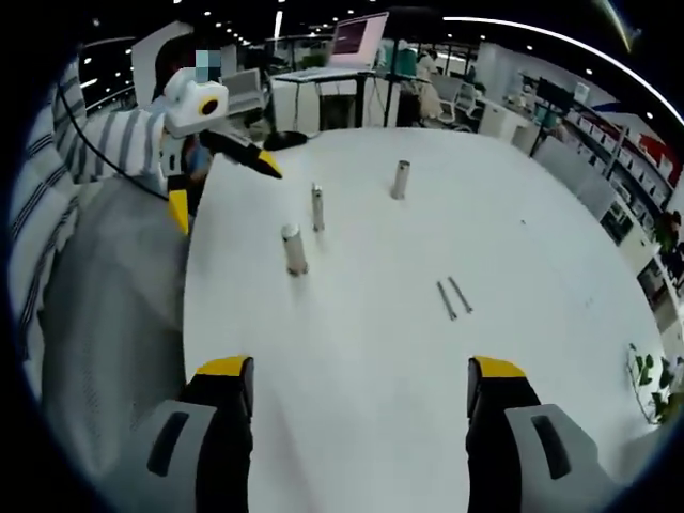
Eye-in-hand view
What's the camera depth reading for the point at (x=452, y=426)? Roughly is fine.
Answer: 16 cm
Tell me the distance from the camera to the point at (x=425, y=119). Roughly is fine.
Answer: 193 cm
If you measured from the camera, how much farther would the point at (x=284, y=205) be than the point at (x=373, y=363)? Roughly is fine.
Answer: 14 cm
